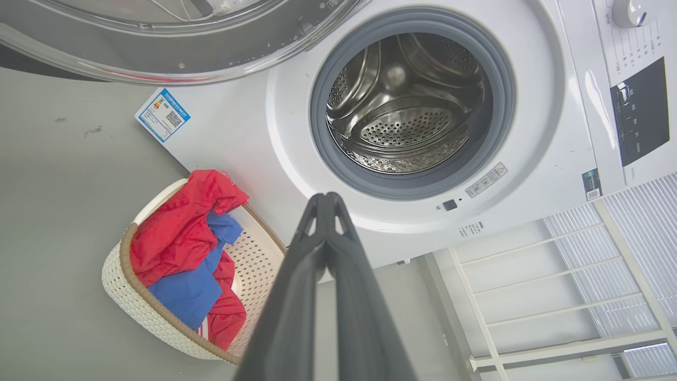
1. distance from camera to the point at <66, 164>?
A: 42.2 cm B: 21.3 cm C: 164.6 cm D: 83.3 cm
A
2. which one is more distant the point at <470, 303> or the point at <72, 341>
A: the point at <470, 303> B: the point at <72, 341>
A
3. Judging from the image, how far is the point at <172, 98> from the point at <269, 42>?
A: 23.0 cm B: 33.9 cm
B
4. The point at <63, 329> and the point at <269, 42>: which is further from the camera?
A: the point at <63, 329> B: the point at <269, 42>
A
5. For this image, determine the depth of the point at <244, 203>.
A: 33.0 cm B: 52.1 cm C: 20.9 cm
B
